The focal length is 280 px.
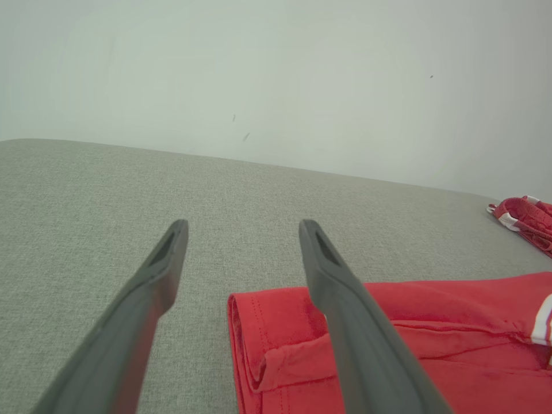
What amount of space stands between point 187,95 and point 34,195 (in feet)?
1.095

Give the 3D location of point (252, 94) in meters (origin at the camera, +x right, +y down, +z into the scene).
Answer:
(-0.046, -0.219, 0.537)

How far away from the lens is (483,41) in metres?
0.604

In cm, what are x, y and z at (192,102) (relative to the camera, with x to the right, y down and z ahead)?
(-15.8, -20.0, 51.5)

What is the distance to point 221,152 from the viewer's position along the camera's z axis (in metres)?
0.579

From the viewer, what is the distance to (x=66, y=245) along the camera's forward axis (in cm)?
21.0

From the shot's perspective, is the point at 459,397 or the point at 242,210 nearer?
the point at 459,397

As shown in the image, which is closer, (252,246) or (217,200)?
(252,246)

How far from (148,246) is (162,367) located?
10.7cm

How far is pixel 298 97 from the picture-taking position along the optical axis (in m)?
0.565

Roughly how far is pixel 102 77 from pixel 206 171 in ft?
0.912

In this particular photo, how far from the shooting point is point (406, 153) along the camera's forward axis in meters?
0.699

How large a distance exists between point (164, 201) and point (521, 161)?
3.126 ft

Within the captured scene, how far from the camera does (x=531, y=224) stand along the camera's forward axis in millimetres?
452

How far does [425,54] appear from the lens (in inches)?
23.12

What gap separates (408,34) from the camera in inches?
21.97

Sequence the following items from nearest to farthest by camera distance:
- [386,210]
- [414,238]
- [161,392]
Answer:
[161,392], [414,238], [386,210]

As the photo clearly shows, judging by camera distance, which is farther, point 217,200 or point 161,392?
point 217,200

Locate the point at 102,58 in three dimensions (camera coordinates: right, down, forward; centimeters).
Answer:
(-29.5, -25.6, 43.7)

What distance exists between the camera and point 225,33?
47.4 cm

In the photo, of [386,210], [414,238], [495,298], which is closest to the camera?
[495,298]

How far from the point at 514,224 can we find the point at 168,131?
2.040ft

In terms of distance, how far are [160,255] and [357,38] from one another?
23.30 inches
